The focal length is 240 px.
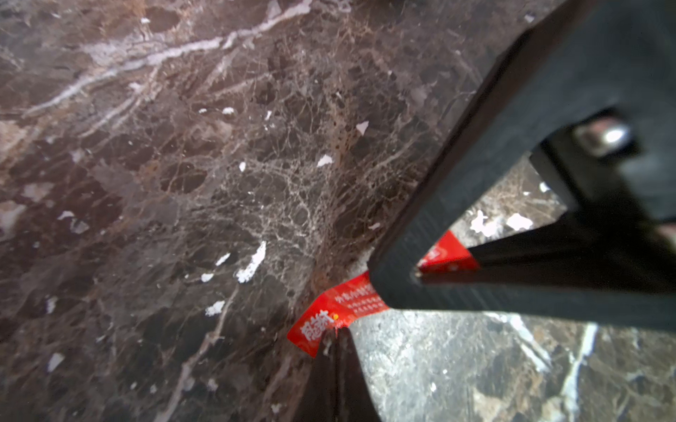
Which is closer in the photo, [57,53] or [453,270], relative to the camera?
[453,270]

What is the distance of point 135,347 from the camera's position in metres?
0.10

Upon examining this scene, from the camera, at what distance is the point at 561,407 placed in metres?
0.11

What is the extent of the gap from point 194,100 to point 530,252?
149 mm

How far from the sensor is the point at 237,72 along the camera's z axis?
12.5 centimetres

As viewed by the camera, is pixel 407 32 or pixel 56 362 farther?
pixel 407 32

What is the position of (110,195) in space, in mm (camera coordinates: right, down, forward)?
(-98, -4, 105)

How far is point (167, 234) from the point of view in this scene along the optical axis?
105 mm

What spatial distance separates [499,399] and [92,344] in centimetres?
17.6

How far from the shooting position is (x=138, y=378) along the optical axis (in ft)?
0.30

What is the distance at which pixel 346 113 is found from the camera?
0.13 metres

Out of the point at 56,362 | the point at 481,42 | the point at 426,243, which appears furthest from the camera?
the point at 481,42

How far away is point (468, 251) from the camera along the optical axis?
0.252 ft

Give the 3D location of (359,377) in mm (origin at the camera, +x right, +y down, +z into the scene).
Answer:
(8, 47, 68)

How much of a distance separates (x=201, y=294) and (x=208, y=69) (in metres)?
0.10

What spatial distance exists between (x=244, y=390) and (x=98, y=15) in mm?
185

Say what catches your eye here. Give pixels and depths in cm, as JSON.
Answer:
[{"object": "red label", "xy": [338, 310], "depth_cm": 9.4}, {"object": "marble table", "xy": [182, 182], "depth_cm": 11.0}]

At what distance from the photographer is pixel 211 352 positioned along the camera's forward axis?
9.8cm
